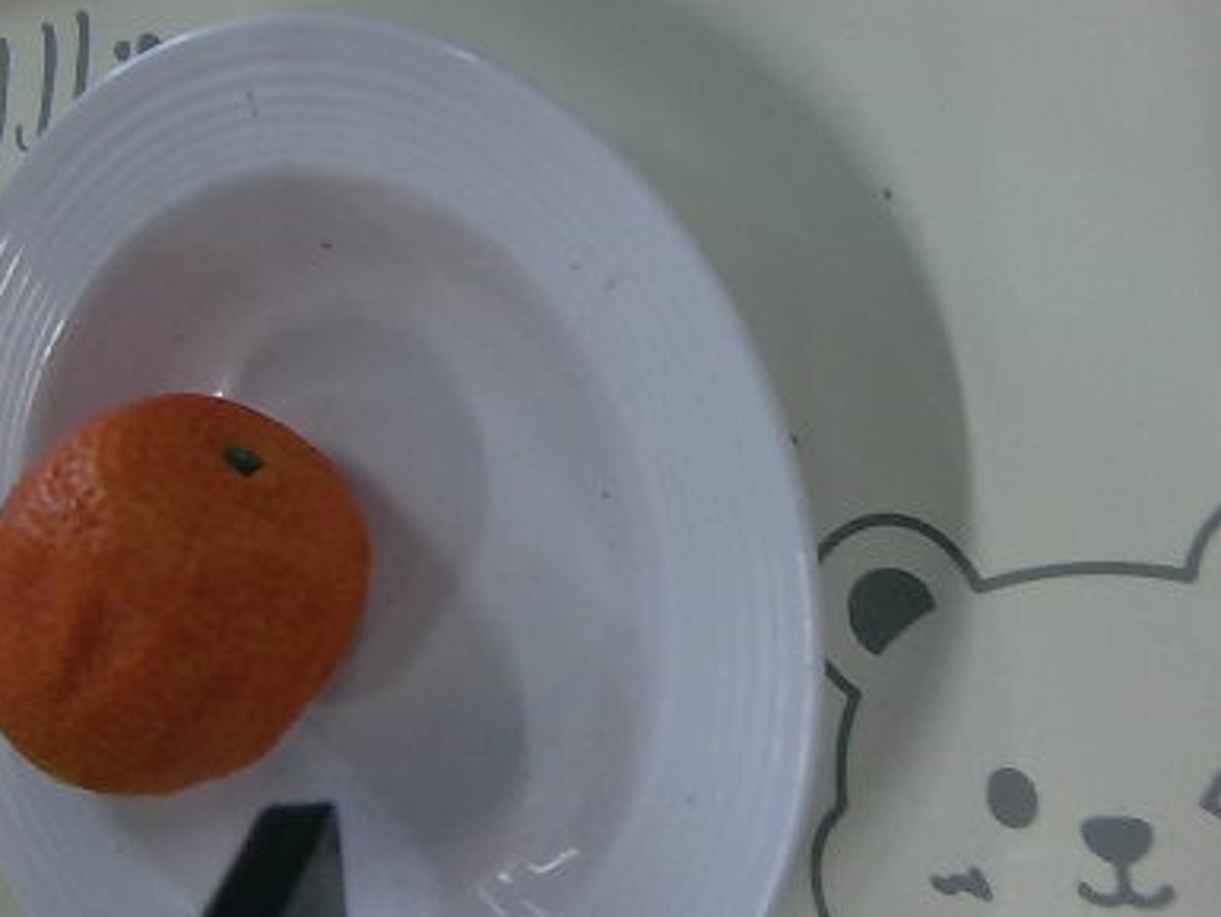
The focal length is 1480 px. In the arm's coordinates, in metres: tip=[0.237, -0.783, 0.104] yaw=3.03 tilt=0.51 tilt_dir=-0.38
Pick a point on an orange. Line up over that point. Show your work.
Orange: at (169, 588)
Going straight down, the gripper lands at: (1035, 639)
Error right in the image: about -0.142 m
Error up in the image: about 0.009 m
Image right, in the arm's axes = (cos(yaw), sin(yaw)) = (cos(3.03), sin(3.03)) = (-0.994, 0.111)
Image up, in the arm's axes = (-sin(yaw), cos(yaw)) = (-0.111, -0.994)
Move = error right * image right + error up * image up = -0.142 * (-0.994, 0.111) + 0.009 * (-0.111, -0.994) = (0.140, -0.025) m
Goal = tip + move = (0.237, -0.783) + (0.140, -0.025) = (0.377, -0.808) m
Distance to move = sqrt(0.140^2 + (-0.025)^2) = 0.142 m
Lined up before moving (within 0.02 m)? 0.142 >= 0.02, so no
